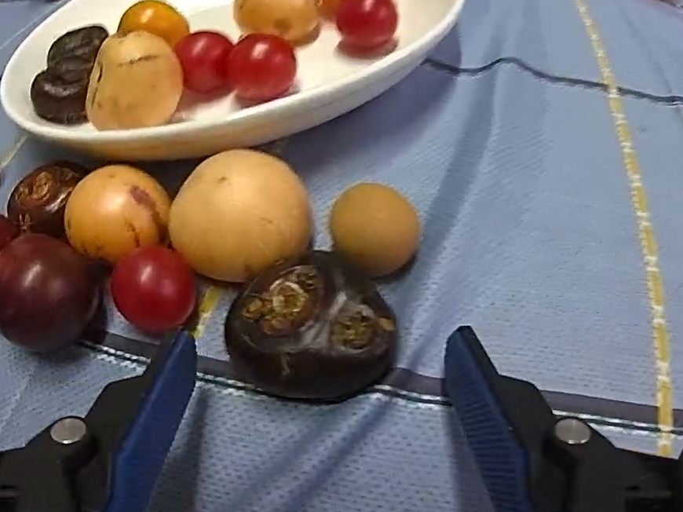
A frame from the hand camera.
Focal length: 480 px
Prompt: is there a dark wrinkled fruit here
Answer yes or no.
Response: yes

